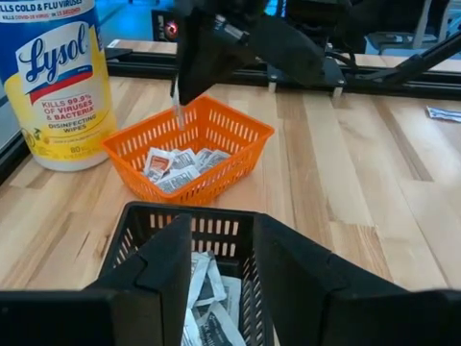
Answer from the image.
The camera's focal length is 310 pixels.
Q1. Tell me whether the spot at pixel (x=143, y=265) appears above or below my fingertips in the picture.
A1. below

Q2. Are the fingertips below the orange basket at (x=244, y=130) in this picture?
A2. yes

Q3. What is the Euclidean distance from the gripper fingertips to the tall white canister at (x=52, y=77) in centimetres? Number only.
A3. 26.6

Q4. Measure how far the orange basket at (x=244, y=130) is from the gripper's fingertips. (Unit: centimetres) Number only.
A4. 27.1

